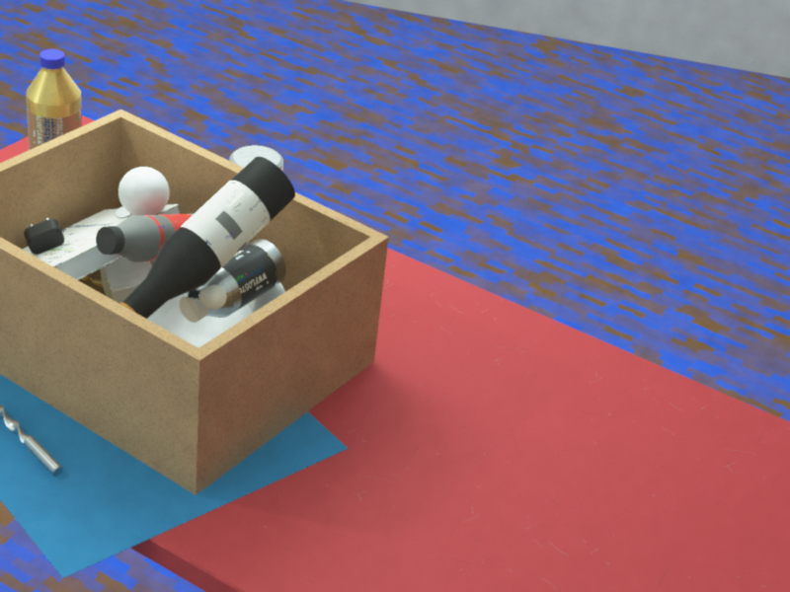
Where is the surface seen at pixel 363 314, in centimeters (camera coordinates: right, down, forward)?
(-3.4, 2.0, 155.8)

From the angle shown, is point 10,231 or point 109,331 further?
point 10,231

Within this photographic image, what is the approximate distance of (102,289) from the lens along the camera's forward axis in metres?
1.685

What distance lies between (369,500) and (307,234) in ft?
1.053

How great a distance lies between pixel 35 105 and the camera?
1797mm

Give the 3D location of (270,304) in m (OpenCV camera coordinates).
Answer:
(-0.124, 0.008, 1.407)

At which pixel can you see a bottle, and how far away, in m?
[240, 280], 1.509 m

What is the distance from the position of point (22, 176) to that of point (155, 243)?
191 millimetres

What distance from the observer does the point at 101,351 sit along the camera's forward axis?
1411mm

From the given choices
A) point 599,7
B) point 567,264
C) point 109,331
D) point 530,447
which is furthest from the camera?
point 599,7

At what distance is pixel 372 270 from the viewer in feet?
5.031

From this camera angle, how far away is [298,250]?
1.604 metres

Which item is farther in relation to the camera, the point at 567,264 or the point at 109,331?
the point at 567,264

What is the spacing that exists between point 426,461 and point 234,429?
0.687ft

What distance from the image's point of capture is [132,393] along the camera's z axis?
4.621 ft

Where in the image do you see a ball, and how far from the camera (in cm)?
(143, 191), 157.8 cm

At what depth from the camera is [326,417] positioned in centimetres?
153.8

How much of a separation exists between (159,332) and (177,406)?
7.6 centimetres

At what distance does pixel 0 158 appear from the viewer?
6.282 ft
